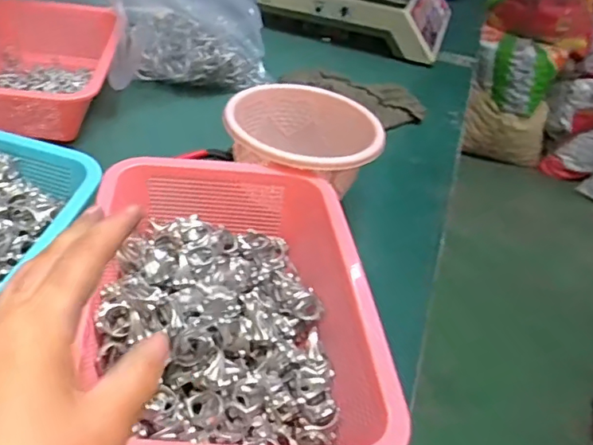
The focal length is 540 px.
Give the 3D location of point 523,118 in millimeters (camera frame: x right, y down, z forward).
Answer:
(834, -399, 2246)

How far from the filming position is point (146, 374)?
0.592 ft

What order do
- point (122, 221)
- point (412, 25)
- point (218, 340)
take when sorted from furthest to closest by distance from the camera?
point (412, 25)
point (218, 340)
point (122, 221)

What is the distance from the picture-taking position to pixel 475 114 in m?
2.335

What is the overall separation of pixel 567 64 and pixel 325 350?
1982 mm

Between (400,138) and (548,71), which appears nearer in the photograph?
(400,138)

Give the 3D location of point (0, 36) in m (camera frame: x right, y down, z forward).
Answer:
(-0.408, -0.258, 0.673)

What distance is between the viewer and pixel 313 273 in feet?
1.440

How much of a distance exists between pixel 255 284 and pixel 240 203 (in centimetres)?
9.5

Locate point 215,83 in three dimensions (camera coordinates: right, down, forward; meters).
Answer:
(-0.115, -0.193, 0.733)

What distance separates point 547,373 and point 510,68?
113.8 cm

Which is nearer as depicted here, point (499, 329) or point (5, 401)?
point (5, 401)

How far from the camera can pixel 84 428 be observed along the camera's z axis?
0.148 m

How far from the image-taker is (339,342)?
1.250 feet

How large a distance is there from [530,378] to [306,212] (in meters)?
1.262

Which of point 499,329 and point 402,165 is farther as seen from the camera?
point 499,329

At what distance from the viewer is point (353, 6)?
89.8 cm

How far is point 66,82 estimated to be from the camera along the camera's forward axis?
2.062 ft

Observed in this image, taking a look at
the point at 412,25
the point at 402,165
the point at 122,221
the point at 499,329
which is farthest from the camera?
the point at 499,329

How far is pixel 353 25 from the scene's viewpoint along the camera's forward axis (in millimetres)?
916

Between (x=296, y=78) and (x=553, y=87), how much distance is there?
1.737m

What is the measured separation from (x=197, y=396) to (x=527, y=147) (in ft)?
7.369

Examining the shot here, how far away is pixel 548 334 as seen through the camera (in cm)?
146.1
